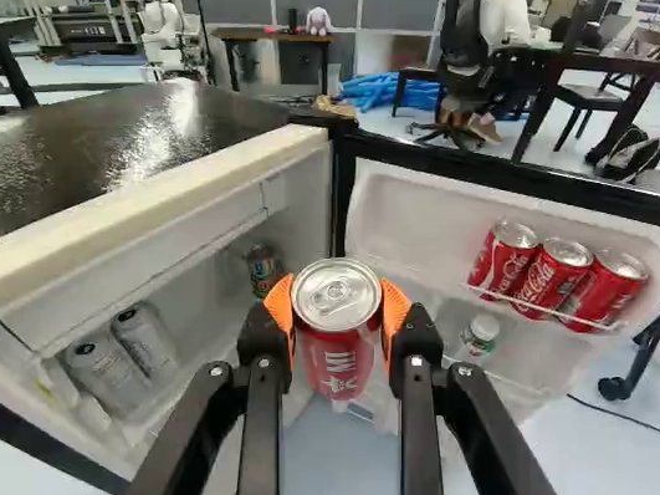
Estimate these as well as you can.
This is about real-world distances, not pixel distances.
Judging from the image, how far is the spot at (119,327) from the spot at (57,13)?
about 627.2 cm
Are the camera and the spot at (504,175) separated by more than 20 cm? Reply YES or NO.
YES
Work out which of the spot at (56,423) and the spot at (512,479) is closer to the camera.
the spot at (512,479)
i need the depth for the spot at (454,396)
about 11.6 cm
is the spot at (57,13) behind the spot at (119,327) depth-wise
Reply YES or NO.
YES
Estimate how far the spot at (504,175) lies from the spot at (454,396) in the physical scene.
about 32.5 cm
